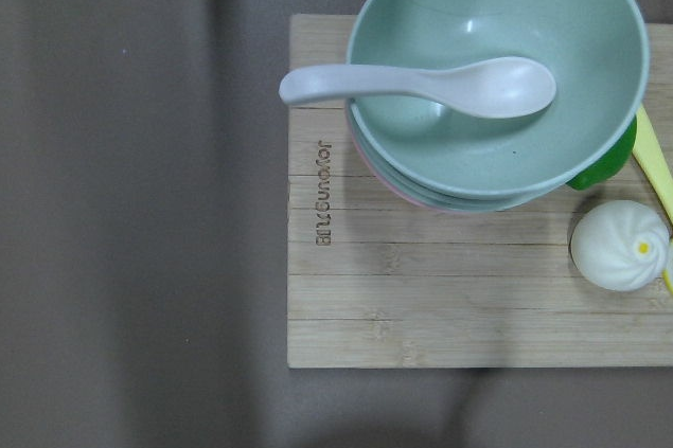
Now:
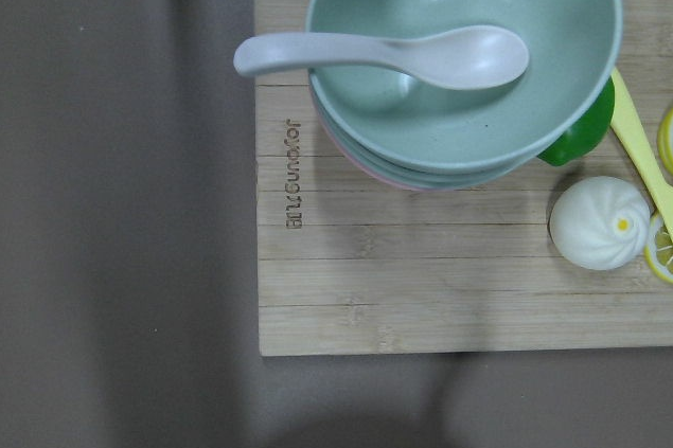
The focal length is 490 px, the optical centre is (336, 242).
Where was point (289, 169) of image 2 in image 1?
[320, 188]
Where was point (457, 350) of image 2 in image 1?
[479, 366]
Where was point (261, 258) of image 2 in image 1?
[291, 273]
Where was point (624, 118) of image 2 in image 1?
[645, 143]
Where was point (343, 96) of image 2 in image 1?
[379, 123]
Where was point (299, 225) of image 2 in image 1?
[328, 241]
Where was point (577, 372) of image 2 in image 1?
[595, 390]
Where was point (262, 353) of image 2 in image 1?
[290, 365]
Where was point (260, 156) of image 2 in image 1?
[292, 175]
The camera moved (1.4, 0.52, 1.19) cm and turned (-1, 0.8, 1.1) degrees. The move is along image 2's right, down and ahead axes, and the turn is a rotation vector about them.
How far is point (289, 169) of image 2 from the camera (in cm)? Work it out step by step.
In image 1: (320, 188)
Lens distortion: small
Without the rotation = (320, 188) rotated by (1, -0.8, -1.1) degrees = (312, 180)
Parallax in x = 312 − 289 = 23 px
Pixels from centre = 312 − 336 = -24 px
Depth = (focal length × move right − pixels from centre × move ahead) / parallax = (490 × 1.4 − (-24) × 1.19) / 23 = (686 − (-28.56)) / 23 = 714.56 / 23 = 31.1 cm
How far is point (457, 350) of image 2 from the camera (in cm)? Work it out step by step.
In image 1: (479, 366)
Lens distortion: small
Without the rotation = (479, 366) rotated by (1, -0.8, -1.1) degrees = (473, 354)
Parallax in x = 473 − 457 = 16 px
Pixels from centre = 473 − 336 = 137 px
Depth = (focal length × move right − pixels from centre × move ahead) / parallax = (490 × 1.4 − 137 × 1.19) / 16 = (686 − 163.03) / 16 = 522.97 / 16 = 32.7 cm
